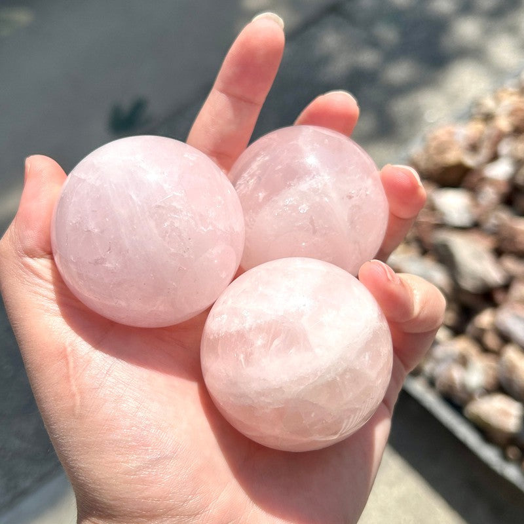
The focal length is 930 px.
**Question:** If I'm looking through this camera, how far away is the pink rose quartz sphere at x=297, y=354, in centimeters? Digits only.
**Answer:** 24.9

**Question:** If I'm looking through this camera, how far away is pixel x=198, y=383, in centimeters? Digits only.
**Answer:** 27.8

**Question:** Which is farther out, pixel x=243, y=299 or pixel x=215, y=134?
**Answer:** pixel x=215, y=134

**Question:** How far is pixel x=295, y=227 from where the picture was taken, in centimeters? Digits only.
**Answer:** 27.4

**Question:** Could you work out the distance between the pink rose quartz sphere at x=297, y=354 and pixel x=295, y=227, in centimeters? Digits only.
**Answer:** 4.3

